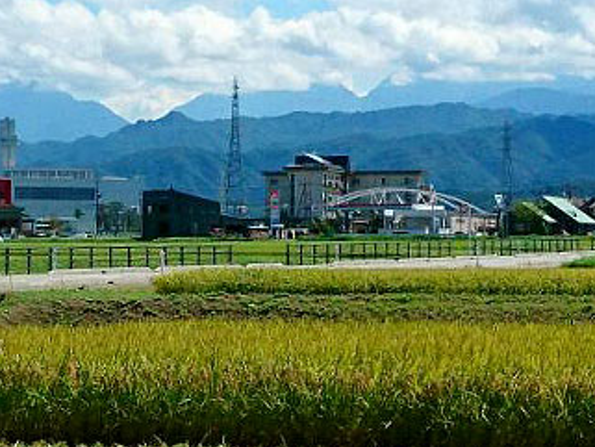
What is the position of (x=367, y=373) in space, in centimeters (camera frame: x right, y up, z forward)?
(72, -154, 1595)

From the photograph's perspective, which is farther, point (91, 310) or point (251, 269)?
point (251, 269)

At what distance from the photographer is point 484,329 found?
2088cm

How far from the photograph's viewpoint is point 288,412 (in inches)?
622

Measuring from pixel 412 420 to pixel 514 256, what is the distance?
196 ft

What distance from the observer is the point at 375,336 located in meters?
19.2

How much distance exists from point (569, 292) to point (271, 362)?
27900mm

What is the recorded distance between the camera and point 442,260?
6781 centimetres

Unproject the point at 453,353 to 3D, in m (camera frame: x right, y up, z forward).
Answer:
(1.73, -1.44, 17.25)

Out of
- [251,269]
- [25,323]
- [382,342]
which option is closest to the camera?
[382,342]

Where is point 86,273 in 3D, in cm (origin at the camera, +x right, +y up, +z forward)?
(-724, -171, 5267)

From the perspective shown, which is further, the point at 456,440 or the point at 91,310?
the point at 91,310

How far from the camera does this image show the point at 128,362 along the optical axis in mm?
16584

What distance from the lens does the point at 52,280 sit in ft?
158

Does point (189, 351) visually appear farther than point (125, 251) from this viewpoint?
No

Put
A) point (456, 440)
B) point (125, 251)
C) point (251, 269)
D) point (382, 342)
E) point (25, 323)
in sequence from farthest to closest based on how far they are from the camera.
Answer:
point (125, 251), point (251, 269), point (25, 323), point (382, 342), point (456, 440)

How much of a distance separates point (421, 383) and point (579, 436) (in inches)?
64.3

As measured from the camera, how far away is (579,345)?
721 inches

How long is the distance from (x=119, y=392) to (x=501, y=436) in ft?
12.9

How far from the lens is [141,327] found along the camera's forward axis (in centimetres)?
2055

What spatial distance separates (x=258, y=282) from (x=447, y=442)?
28.5m

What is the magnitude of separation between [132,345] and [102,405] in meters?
1.90

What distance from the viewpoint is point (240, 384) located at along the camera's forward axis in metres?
16.0
